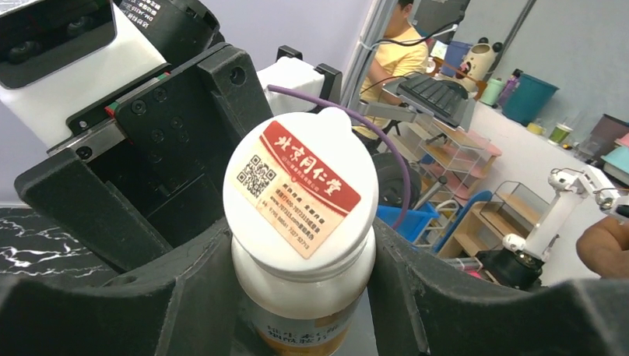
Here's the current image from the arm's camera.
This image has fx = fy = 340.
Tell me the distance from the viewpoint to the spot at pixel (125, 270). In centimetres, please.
Its depth is about 13.3 cm.
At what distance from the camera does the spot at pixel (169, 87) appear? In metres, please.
The camera is 0.142 m from the spot at pixel (169, 87).
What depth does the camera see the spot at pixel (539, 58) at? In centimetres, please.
Roughly 230.7 cm.
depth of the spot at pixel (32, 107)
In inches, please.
4.9 in, roughly.
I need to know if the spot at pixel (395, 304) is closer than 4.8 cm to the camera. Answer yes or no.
No.
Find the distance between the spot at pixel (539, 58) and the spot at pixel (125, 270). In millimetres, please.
2845 mm or so.
